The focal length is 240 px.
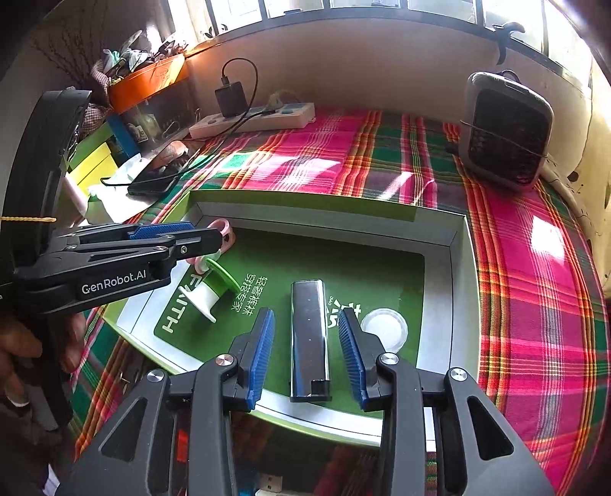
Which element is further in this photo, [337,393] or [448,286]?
[448,286]

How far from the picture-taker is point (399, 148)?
272 millimetres

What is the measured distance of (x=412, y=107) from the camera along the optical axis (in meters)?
0.34

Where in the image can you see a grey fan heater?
(506, 133)

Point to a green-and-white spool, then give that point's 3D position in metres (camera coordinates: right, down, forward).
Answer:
[209,295], at (-0.061, 0.026, 0.142)

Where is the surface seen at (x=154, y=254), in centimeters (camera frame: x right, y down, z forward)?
(-6.9, -0.1, 9.2)

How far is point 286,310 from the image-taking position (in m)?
0.15

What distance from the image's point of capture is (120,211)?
9.32 inches

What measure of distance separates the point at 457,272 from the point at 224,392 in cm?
15.7

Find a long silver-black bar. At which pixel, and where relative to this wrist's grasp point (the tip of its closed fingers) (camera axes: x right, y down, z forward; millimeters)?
(309, 336), offset (2, 10, 1)

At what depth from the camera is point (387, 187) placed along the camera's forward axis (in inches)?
8.67

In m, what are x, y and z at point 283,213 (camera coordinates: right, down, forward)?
(-0.017, -0.035, 0.192)

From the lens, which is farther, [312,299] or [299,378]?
[312,299]

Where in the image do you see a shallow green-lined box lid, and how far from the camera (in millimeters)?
[463, 275], 128 millimeters

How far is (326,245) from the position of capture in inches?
7.17

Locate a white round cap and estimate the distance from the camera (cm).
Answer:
(383,329), 11.9 cm

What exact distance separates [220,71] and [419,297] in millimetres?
618

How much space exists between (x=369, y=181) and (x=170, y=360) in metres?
0.24

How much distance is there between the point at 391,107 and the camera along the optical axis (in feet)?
1.18

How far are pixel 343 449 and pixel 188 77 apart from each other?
0.75m

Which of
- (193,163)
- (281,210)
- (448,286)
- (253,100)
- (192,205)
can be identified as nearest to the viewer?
(448,286)

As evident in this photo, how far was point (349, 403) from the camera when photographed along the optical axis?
0.368 feet
